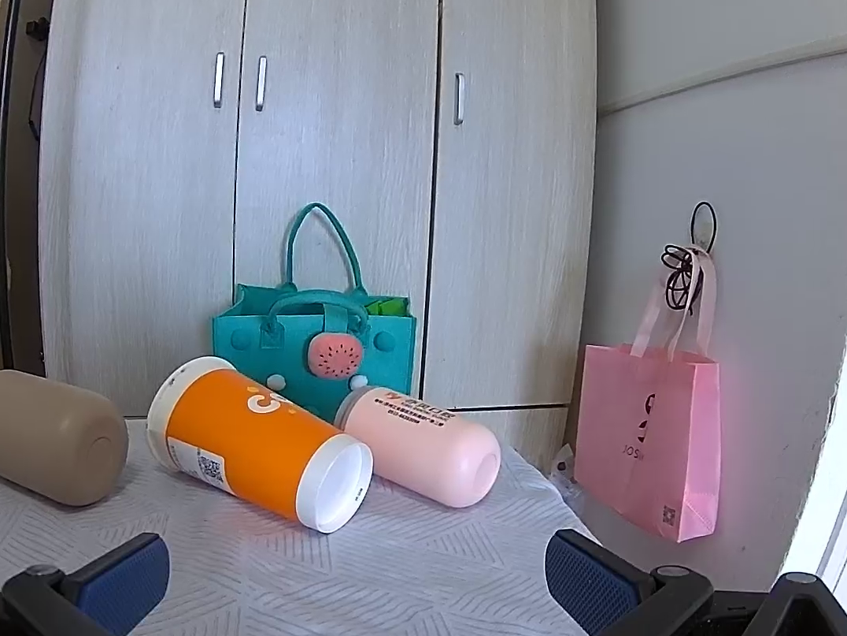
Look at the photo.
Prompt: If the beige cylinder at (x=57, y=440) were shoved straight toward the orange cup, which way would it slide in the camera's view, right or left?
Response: right

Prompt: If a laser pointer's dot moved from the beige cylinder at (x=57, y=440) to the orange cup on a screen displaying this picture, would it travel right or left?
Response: right

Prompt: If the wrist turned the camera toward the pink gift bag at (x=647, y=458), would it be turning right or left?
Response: right

